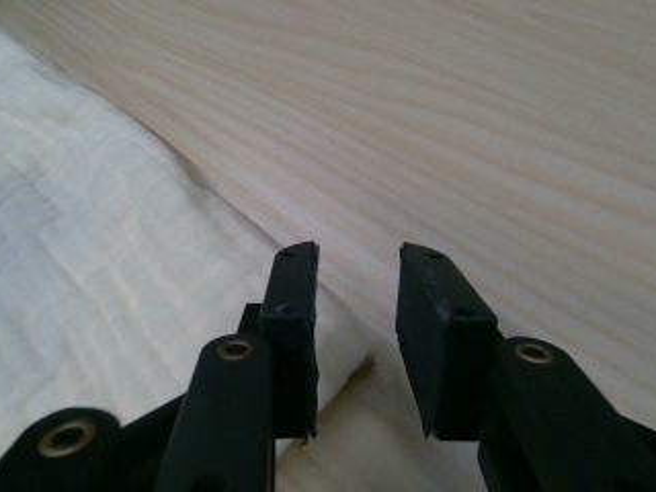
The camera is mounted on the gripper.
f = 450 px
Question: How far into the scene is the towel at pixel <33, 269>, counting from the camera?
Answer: 14.5 centimeters

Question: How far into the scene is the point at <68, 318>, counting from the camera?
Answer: 13.6 centimeters

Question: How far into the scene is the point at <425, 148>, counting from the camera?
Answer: 16.2 centimeters

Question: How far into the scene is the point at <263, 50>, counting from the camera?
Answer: 19.5 centimeters

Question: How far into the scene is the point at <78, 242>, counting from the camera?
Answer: 15.0 centimeters

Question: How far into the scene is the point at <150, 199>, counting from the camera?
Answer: 15.7 centimeters

